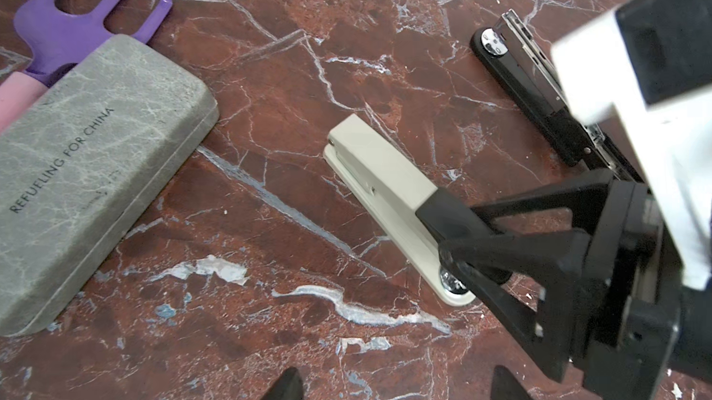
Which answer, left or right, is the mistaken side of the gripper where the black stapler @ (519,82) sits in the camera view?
Left.
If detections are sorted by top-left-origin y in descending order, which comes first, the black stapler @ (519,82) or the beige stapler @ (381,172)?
The beige stapler.
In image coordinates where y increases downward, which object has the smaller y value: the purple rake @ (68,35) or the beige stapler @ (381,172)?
The purple rake.
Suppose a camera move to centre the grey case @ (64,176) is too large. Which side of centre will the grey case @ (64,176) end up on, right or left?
Right.
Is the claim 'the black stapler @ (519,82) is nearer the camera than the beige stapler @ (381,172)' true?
No.
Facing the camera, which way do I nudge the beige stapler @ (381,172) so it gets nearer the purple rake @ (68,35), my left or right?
Right.
